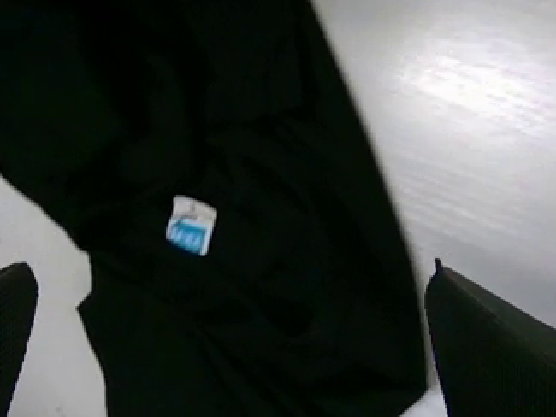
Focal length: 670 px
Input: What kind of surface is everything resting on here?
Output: It is resting on a pale, slightly shiny flat surface.
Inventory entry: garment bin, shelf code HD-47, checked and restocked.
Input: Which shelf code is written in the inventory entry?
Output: The shelf code is HD-47.
Input: The point at column 278, row 359 vs the point at column 452, row 125: is the first one nearer the camera? Return a boolean.
Output: False
Input: What's the depth of the point at column 257, row 182 in this frame?
Output: Roughly 32.7 cm.
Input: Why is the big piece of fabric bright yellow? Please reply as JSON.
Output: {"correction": "The fabric is not bright yellow; it is black or very dark."}
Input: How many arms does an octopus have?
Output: Eight arms
Input: Identify the one closer to the camera: the point at column 21, row 381 or the black shirt located at column 206, row 217.
Output: The black shirt located at column 206, row 217.
Input: Distance of the point at column 550, row 192 from the lens?
Output: Roughly 27.1 cm.
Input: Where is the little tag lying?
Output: The small tag is on the dark fabric.
